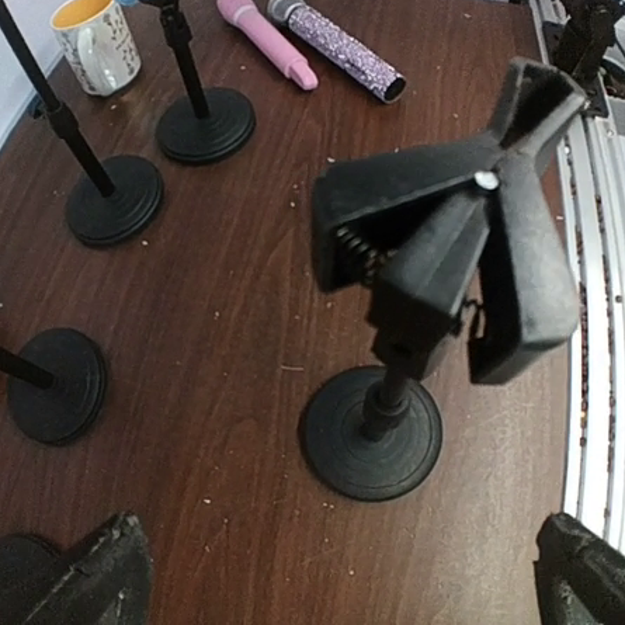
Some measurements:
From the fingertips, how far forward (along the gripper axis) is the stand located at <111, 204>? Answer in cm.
37.2

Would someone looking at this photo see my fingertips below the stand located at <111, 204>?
yes

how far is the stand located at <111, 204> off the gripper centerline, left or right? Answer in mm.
left by 235

